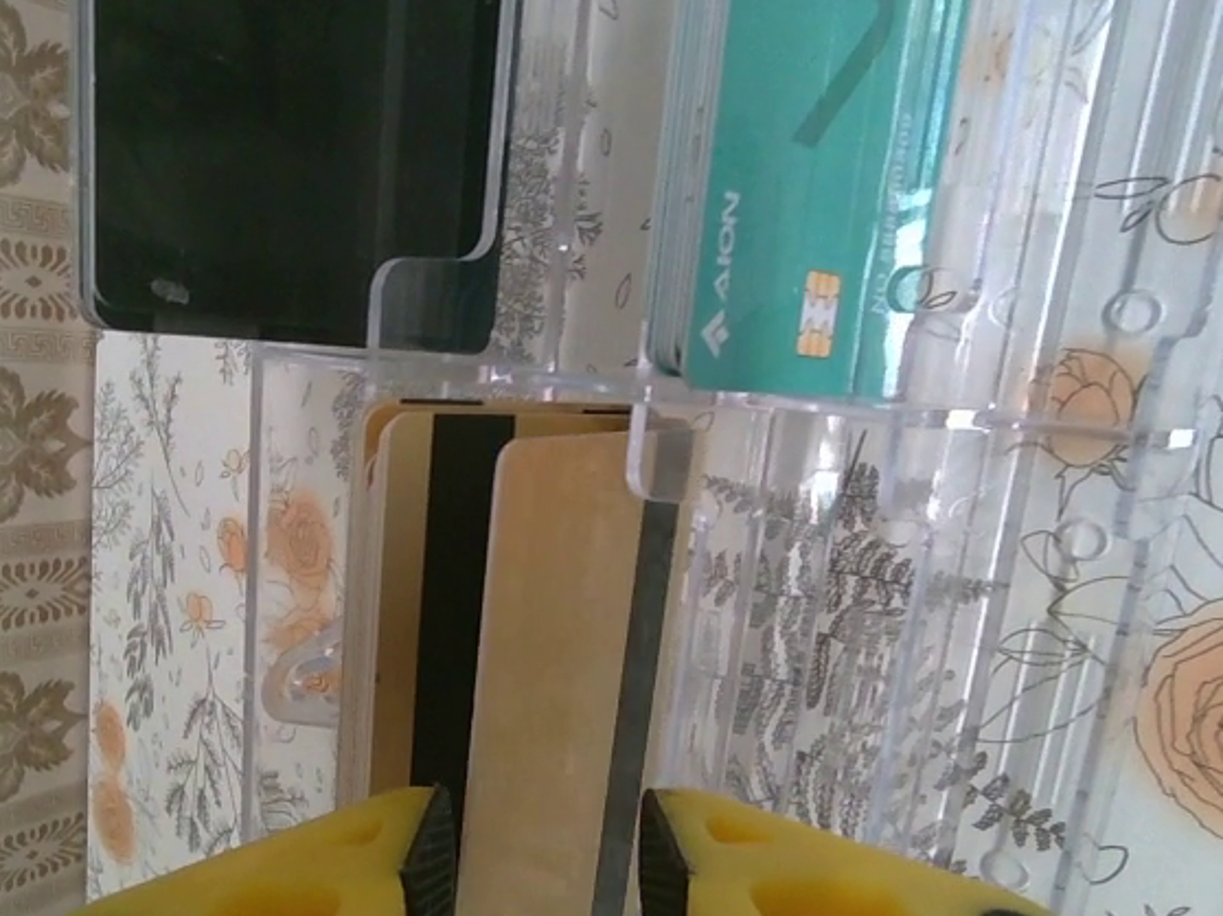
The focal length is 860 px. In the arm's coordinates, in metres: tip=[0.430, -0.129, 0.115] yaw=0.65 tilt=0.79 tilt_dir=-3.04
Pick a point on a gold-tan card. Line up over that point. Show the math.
Gold-tan card: at (555, 645)
Spot straight below the gripper: (861, 659)
Error right in the picture ≈ -0.012 m
Error up in the picture ≈ 0.015 m
Picture right, in the arm's axes = (cos(yaw), sin(yaw)) = (cos(0.65), sin(0.65)) = (0.796, 0.605)
Picture up, in the arm's axes = (-sin(yaw), cos(yaw)) = (-0.605, 0.796)
Move = error right × picture right + error up × picture up = -0.012 × (0.796, 0.605) + 0.015 × (-0.605, 0.796) = (-0.019, 0.005) m
Goal = tip + move = (0.430, -0.129) + (-0.019, 0.005) = (0.411, -0.124) m
Length of the move = √((-0.019)² + 0.005²) = 0.01965 m
Lined up to begin with (within 0.02 m)? 0.01965 < 0.02, so yes
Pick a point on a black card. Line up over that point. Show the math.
Black card: at (281, 143)
Spot straight below the gripper: (861, 659)
Error right in the picture ≈ -0.031 m
Error up in the picture ≈ 0.079 m
Picture right, in the arm's axes = (cos(yaw), sin(yaw)) = (cos(0.65), sin(0.65)) = (0.796, 0.605)
Picture up, in the arm's axes = (-sin(yaw), cos(yaw)) = (-0.605, 0.796)
Move = error right × picture right + error up × picture up = -0.031 × (0.796, 0.605) + 0.079 × (-0.605, 0.796) = (-0.072, 0.044) m
Goal = tip + move = (0.430, -0.129) + (-0.072, 0.044) = (0.358, -0.085) m
Length of the move = √((-0.072)² + 0.044²) = 0.084 m
Lined up to begin with (within 0.02 m)? 0.084 ≥ 0.02, so no
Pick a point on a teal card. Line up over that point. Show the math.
Teal card: at (805, 187)
Spot straight below the gripper: (861, 659)
Error right in the picture ≈ 0.013 m (as if seen from straight overhead; perspective puts the point's pixel left of the landing spot)
Error up in the picture ≈ 0.075 m
Picture right, in the arm's axes = (cos(yaw), sin(yaw)) = (cos(0.65), sin(0.65)) = (0.796, 0.605)
Picture up, in the arm's axes = (-sin(yaw), cos(yaw)) = (-0.605, 0.796)
Move = error right × picture right + error up × picture up = 0.013 × (0.796, 0.605) + 0.075 × (-0.605, 0.796) = (-0.035, 0.068) m
Goal = tip + move = (0.430, -0.129) + (-0.035, 0.068) = (0.395, -0.061) m
Length of the move = √((-0.035)² + 0.068²) = 0.076 m
Lined up to begin with (within 0.02 m)? 0.076 ≥ 0.02, so no
